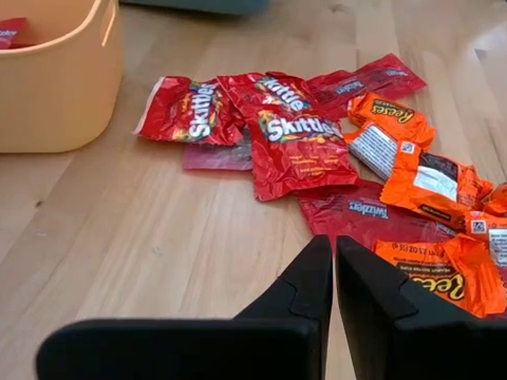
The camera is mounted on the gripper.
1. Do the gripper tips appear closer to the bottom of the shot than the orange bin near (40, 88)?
Yes.
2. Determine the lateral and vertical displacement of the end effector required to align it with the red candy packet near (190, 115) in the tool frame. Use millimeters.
Adjust 91 millimetres to the left and 25 millimetres up.
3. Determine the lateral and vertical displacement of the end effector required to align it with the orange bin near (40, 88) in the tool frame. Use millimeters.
Adjust 143 millimetres to the left and 47 millimetres up.
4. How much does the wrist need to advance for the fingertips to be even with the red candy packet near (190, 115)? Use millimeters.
The red candy packet near (190, 115): 145 millimetres.
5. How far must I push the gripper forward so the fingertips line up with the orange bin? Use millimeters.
Approx. 81 millimetres.
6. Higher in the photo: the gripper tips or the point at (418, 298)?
In the photo, the gripper tips appear higher than the point at (418, 298).
